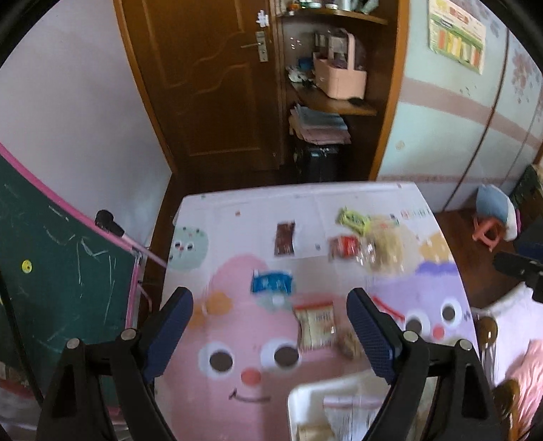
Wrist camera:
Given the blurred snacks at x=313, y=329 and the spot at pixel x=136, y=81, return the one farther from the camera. the spot at pixel x=136, y=81
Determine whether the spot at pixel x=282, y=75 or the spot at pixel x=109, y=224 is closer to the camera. the spot at pixel x=109, y=224
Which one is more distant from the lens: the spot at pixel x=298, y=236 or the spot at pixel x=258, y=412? the spot at pixel x=298, y=236
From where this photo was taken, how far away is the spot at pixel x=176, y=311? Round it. about 4 in
